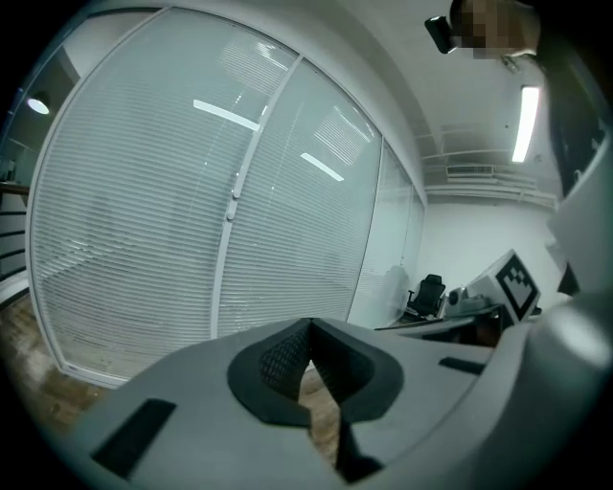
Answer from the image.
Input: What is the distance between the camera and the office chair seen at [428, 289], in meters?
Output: 2.348
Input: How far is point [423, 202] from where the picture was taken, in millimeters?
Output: 2520
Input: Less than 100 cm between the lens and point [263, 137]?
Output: yep
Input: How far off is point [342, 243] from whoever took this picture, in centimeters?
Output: 108.2
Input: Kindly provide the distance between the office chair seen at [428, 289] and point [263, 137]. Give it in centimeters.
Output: 348.0
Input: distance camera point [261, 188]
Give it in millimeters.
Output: 675
